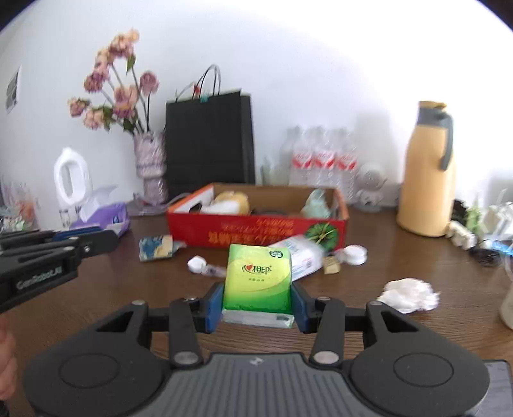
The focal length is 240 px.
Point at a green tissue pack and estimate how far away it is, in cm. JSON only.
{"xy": [258, 279], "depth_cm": 14.1}
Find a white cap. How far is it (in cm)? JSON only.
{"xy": [354, 253], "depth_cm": 36.9}
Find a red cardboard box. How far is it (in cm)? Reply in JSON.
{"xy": [244, 227], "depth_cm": 40.2}
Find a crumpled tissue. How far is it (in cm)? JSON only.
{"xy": [409, 295], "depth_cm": 24.5}
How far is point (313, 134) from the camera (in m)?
0.622
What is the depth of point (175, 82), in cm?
65.9
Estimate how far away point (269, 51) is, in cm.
56.3
